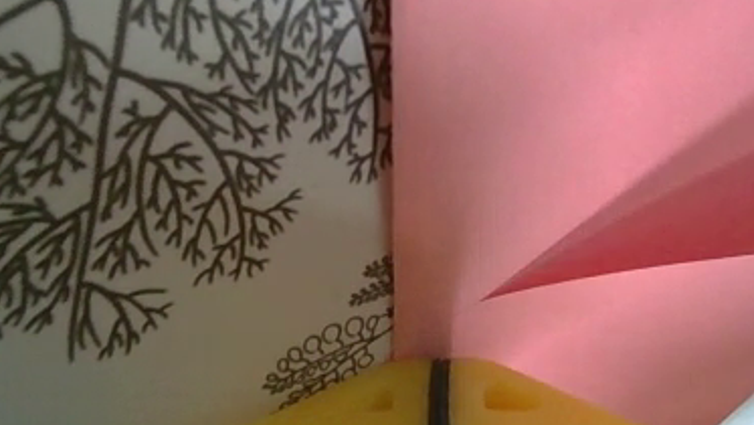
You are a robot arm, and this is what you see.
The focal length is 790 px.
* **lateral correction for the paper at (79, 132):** left
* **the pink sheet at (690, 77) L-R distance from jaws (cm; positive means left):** -3.1
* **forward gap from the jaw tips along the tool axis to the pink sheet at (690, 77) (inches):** 0.8
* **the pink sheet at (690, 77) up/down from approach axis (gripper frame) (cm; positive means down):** -3.3
